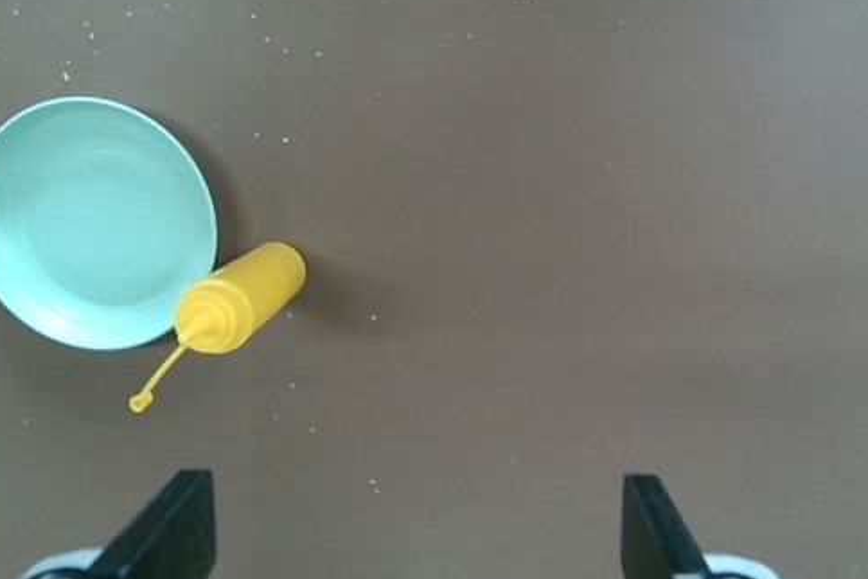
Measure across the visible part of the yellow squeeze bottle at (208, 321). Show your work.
True size ≈ 4.4 cm
Endpoints: (187, 289), (228, 351)
Size in the image = √((228 − 187)² + (351 − 289)²) = 74 px
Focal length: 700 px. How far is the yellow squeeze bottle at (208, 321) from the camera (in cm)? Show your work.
Depth = focal length × true size ÷ size in the image = 700 × 4.4 ÷ 74 = 41.6 cm
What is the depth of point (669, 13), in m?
0.519
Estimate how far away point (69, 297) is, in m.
0.565
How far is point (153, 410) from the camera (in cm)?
58.9
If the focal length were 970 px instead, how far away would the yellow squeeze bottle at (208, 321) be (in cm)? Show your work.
Depth = focal length × true size ÷ size in the image = 970 × 4.4 ÷ 74 = 57.7 cm
